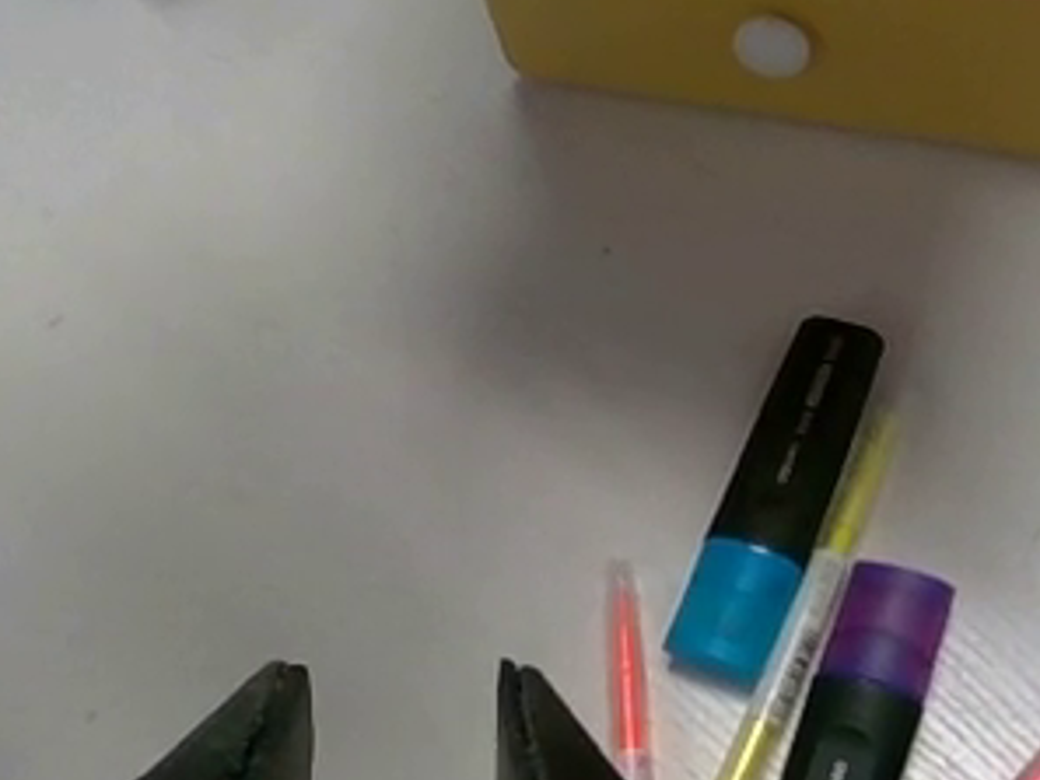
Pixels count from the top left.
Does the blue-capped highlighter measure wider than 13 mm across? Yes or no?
Yes
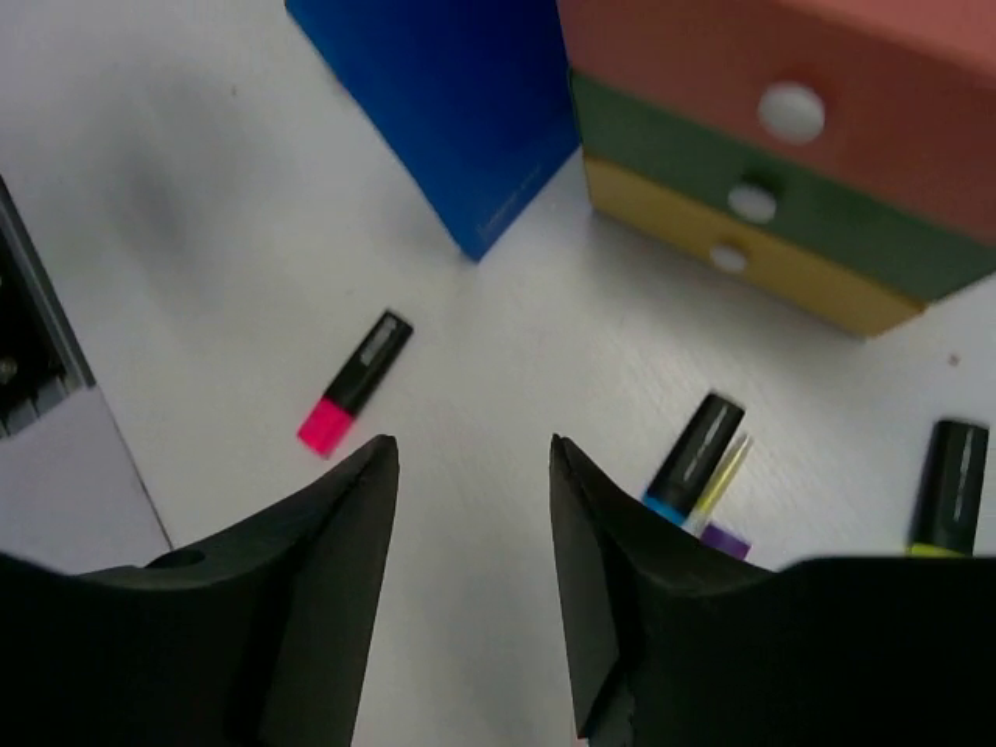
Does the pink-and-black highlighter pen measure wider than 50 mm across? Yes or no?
No
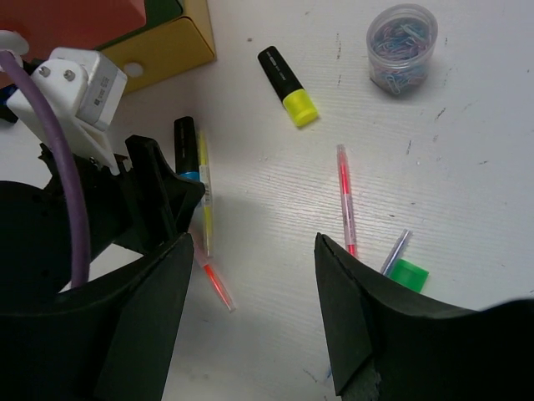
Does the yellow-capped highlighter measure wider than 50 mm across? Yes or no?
No
